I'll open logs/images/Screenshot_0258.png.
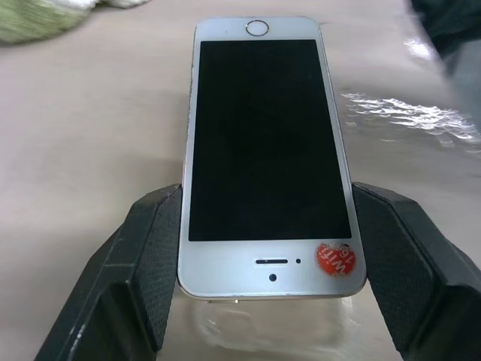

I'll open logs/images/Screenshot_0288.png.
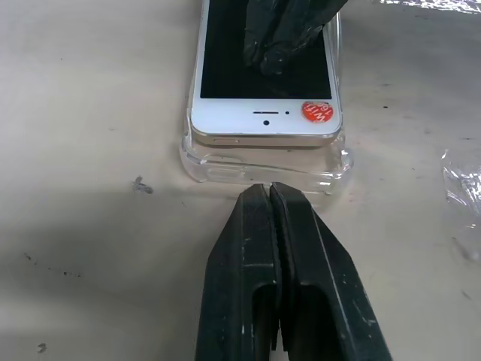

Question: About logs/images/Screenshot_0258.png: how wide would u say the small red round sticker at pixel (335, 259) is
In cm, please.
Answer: 1.2

